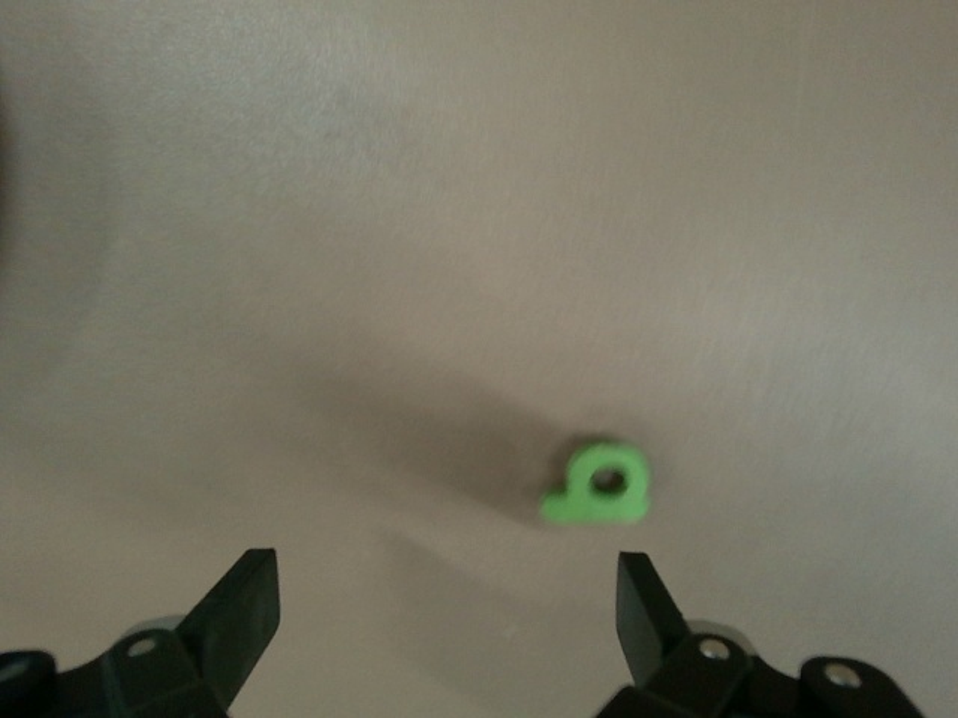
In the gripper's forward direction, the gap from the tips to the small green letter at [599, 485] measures 2.1 centimeters.
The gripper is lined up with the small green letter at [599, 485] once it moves 4.7 centimeters to the right and 2.3 centimeters up.
